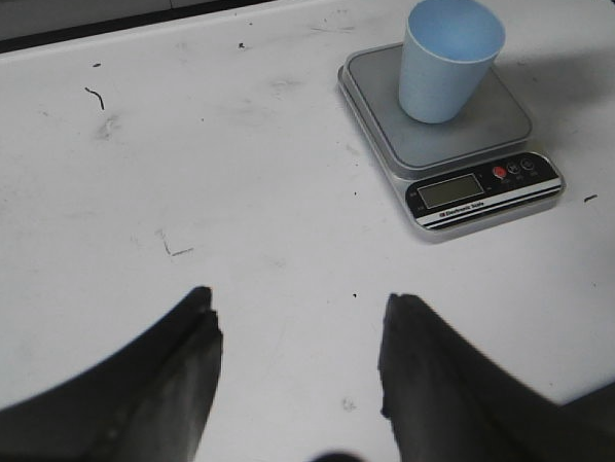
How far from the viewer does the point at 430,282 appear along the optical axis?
0.41 m

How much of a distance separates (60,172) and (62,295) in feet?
0.39

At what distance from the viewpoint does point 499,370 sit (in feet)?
0.28

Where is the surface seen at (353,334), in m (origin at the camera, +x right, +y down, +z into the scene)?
(0.034, 0.078, 0.383)

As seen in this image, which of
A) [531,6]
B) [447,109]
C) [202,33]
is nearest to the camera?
[447,109]

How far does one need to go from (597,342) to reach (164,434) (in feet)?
1.30

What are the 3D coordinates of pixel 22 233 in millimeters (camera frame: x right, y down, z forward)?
(-230, 1, 413)

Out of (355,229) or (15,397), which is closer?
(15,397)

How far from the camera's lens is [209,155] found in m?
0.46

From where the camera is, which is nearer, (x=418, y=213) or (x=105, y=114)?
(x=418, y=213)

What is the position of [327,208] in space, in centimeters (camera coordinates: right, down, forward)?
(1.7, -2.0, 43.7)

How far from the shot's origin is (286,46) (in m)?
0.54

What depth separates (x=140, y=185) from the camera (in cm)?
44.0

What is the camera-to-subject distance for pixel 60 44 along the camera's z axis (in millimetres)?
520

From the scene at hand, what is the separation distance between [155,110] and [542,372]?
1.315 feet

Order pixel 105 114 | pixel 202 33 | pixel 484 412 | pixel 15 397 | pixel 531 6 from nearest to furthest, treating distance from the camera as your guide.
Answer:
pixel 484 412, pixel 15 397, pixel 105 114, pixel 202 33, pixel 531 6

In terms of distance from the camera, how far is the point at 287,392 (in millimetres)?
361

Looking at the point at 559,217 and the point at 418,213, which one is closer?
the point at 418,213

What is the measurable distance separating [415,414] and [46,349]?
13.44 inches

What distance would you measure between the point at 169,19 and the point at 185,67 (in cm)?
7.8

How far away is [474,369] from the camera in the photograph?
86 mm

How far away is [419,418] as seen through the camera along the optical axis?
0.10m

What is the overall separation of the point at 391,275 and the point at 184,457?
0.33 meters
